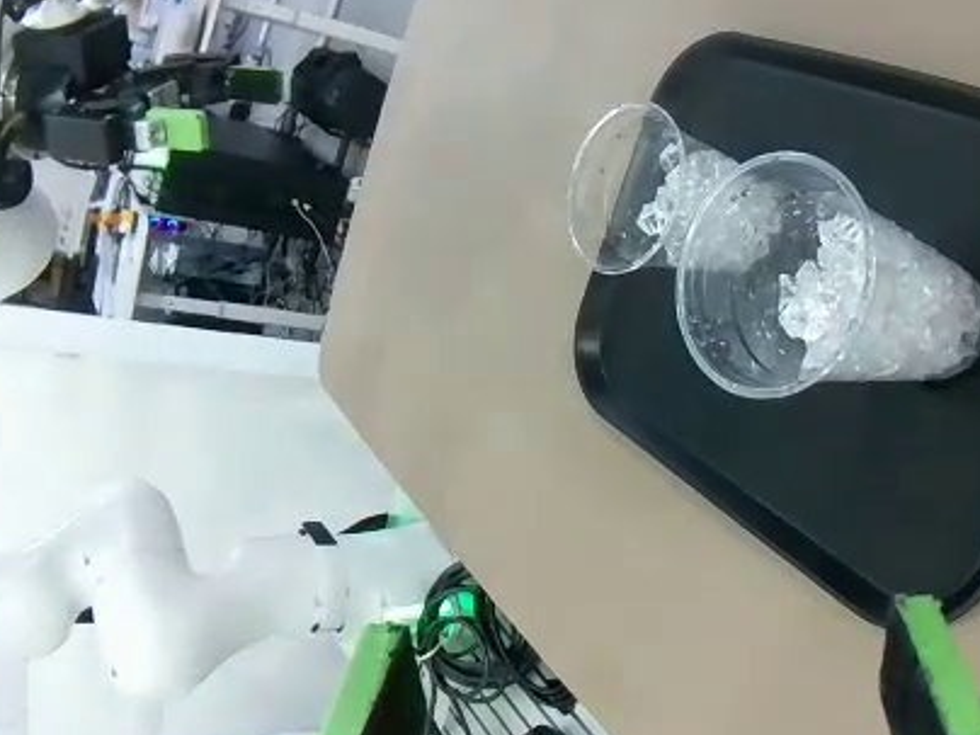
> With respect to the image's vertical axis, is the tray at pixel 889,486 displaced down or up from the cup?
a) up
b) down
b)
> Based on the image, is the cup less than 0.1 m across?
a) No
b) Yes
b)
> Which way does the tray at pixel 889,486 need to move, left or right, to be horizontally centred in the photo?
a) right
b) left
b)
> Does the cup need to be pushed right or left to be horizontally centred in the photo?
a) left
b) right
a)
